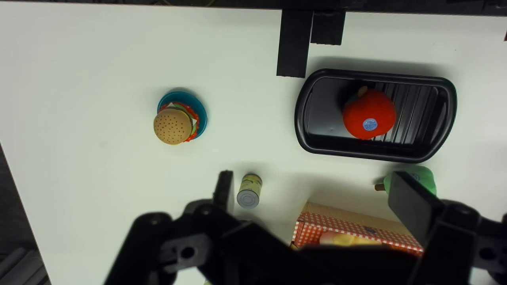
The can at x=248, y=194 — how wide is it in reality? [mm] 41
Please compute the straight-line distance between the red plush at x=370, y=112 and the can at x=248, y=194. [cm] 25.8
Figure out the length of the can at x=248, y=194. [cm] 7.3
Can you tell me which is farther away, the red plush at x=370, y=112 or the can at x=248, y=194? can
